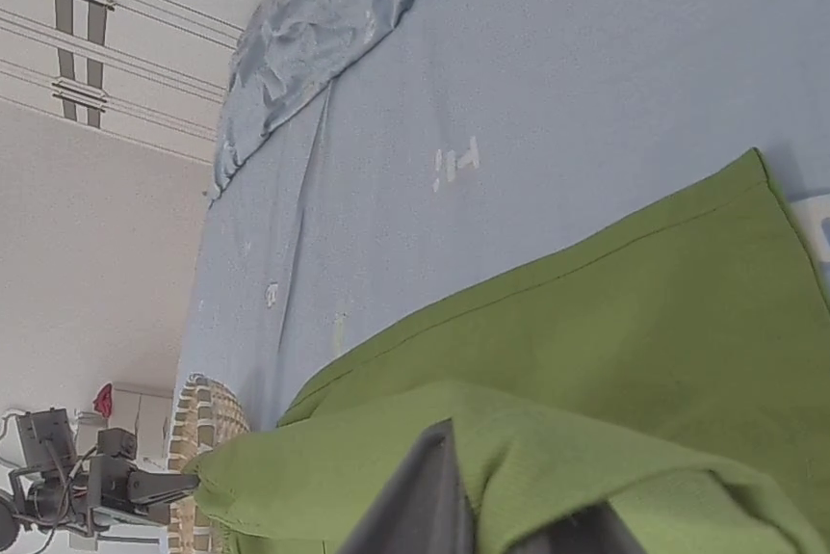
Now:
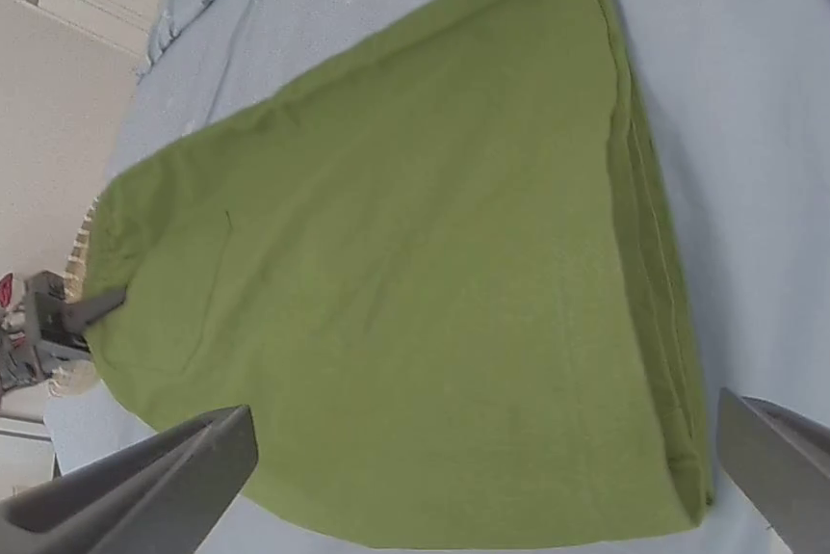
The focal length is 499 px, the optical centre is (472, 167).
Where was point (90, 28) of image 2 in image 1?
[156, 142]
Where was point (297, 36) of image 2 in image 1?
[377, 217]
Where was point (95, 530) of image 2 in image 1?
on the gripper
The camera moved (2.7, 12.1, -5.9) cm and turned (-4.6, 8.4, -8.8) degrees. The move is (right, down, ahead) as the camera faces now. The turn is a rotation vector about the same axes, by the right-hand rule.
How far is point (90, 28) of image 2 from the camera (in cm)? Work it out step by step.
In image 1: (156, 142)
Lens distortion: too large to triangulate
Depth ≈ 200.3 cm
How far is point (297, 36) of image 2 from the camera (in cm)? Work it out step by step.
In image 1: (377, 217)
Lens distortion: too large to triangulate
Depth ≈ 46.9 cm
